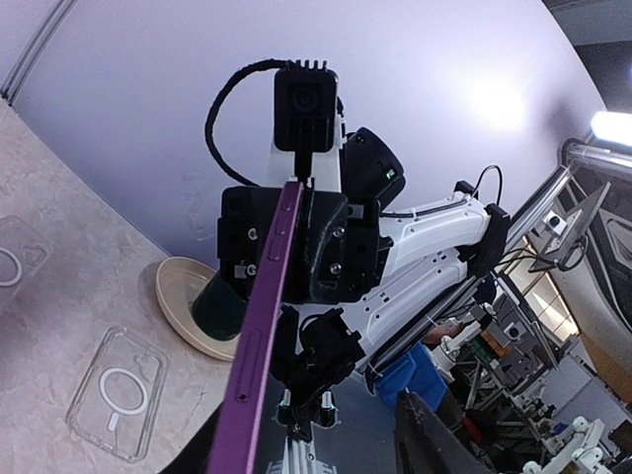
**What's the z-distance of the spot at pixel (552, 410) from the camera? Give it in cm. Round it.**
~278 centimeters.

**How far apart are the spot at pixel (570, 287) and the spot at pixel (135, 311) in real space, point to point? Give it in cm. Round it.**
~534 centimeters.

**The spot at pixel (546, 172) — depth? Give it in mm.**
~667 millimeters.

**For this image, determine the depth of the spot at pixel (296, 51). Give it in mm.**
~548 millimeters.

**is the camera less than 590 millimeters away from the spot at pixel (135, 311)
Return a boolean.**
True

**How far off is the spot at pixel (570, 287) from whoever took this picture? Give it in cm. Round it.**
~405 centimeters.

